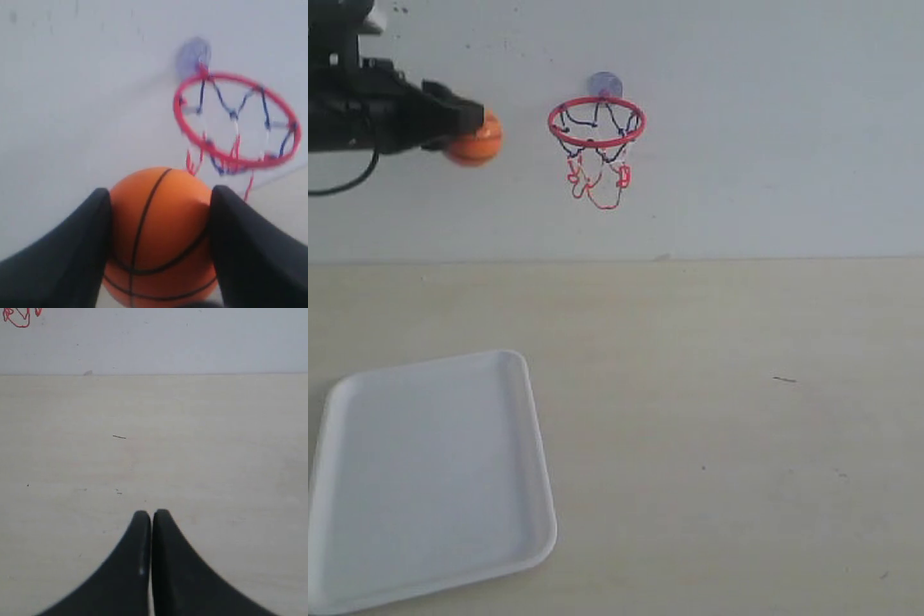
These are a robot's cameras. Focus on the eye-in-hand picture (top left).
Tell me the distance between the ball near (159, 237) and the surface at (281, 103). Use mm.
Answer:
~304 millimeters
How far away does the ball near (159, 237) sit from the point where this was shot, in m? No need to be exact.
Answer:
~0.11 meters
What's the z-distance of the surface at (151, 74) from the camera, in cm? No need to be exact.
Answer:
~26 centimeters
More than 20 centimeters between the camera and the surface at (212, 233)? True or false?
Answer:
False
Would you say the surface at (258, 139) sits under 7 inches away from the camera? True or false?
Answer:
False
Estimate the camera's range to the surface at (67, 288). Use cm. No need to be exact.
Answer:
~6 centimeters
